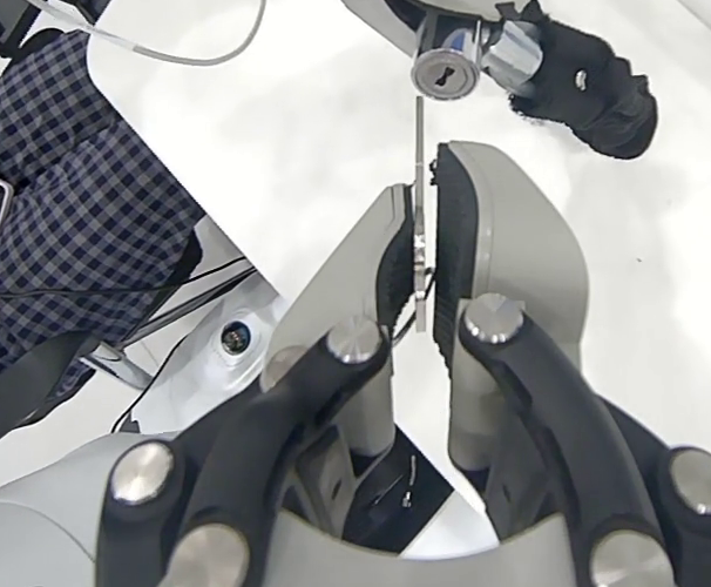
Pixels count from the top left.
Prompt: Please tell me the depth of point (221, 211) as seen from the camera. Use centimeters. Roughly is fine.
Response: 55 centimeters.

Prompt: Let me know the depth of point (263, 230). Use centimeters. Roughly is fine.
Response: 53 centimeters.

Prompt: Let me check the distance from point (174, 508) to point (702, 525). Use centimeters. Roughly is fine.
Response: 7 centimeters.

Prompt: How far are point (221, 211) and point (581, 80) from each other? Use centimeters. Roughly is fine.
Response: 42 centimeters.

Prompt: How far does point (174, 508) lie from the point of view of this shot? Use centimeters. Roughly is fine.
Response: 8 centimeters.

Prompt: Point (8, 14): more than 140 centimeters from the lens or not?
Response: No.

